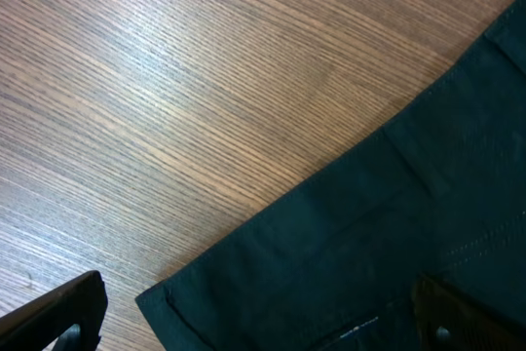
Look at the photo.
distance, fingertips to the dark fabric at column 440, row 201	14.7 cm.
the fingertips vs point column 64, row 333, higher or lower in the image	Higher.
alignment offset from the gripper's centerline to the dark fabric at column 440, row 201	11.0 cm right and 2.6 cm down.
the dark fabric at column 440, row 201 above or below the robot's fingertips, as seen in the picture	Above.
